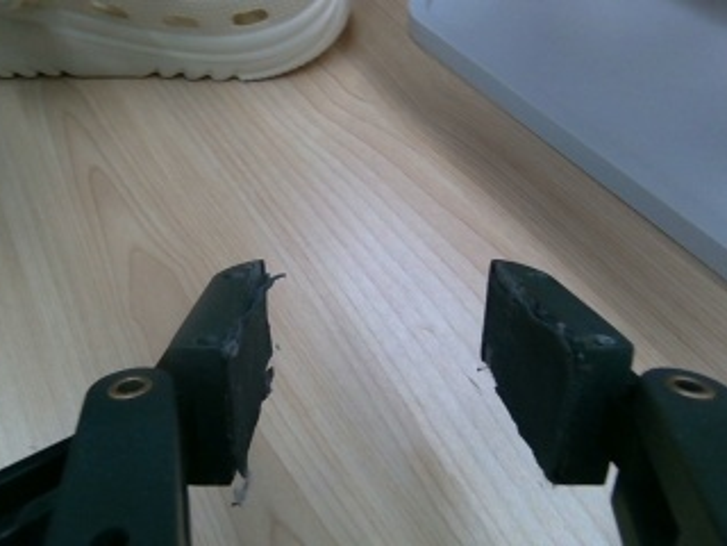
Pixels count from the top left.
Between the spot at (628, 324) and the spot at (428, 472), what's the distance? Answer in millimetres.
Around 88 millimetres
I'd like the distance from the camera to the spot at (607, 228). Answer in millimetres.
Around 199 millimetres
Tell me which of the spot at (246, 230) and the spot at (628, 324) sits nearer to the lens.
The spot at (628, 324)
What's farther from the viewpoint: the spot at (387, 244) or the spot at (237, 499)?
The spot at (387, 244)
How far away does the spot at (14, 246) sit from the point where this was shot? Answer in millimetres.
Around 217 millimetres
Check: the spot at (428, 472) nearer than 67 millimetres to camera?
No
